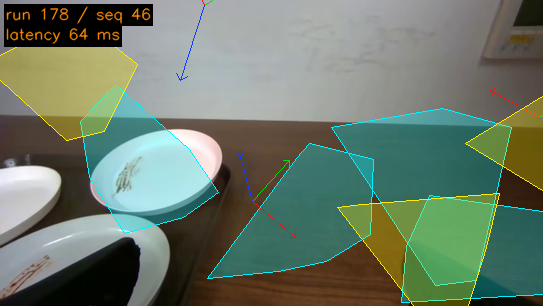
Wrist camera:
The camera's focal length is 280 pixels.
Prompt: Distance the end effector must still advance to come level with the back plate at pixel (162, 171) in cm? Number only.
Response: 30.3

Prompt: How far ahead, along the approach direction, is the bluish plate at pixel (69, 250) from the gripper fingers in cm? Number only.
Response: 15.4

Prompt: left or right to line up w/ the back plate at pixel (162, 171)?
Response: left

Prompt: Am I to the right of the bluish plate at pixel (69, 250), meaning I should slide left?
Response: Yep

